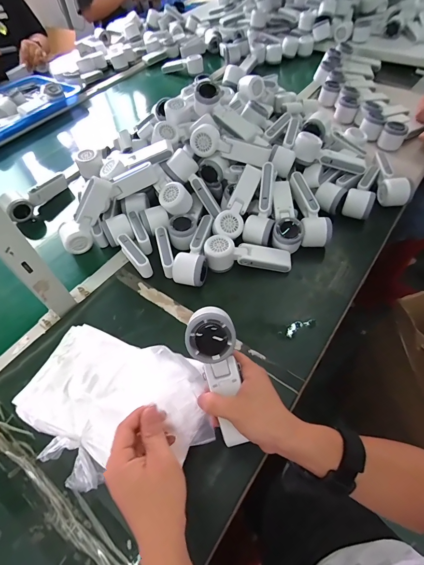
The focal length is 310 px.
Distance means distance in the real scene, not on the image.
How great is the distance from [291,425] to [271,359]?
0.161m

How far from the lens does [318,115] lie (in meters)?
0.752

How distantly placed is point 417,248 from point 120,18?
5.070 ft

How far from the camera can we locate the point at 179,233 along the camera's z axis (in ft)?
2.044

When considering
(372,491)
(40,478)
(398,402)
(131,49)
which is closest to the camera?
(372,491)

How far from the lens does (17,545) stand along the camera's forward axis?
1.279 ft

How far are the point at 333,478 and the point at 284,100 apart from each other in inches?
36.57

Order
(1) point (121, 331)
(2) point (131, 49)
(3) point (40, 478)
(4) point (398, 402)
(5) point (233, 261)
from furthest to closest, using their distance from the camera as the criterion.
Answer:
(2) point (131, 49) > (4) point (398, 402) > (5) point (233, 261) > (1) point (121, 331) > (3) point (40, 478)

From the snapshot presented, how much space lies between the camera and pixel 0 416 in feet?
1.535

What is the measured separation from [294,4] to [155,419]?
1.516m

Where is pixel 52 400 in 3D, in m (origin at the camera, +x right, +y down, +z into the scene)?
(-0.217, 0.160, 0.425)

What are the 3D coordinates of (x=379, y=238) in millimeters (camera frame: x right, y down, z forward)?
(357, -94, 669)

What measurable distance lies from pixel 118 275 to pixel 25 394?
10.35 inches

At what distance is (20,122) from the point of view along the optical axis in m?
0.993

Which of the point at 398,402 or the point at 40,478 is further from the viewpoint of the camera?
the point at 398,402

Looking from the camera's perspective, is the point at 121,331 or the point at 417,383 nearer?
the point at 121,331

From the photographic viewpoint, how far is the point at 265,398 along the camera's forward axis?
35.9 cm

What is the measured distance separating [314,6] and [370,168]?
0.826m

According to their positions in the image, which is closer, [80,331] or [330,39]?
[80,331]

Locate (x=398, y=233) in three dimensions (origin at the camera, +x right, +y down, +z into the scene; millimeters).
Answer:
(616, -162, 1036)

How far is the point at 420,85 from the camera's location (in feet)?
3.367

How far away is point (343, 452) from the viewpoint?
1.146 feet

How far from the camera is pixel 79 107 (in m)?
1.102
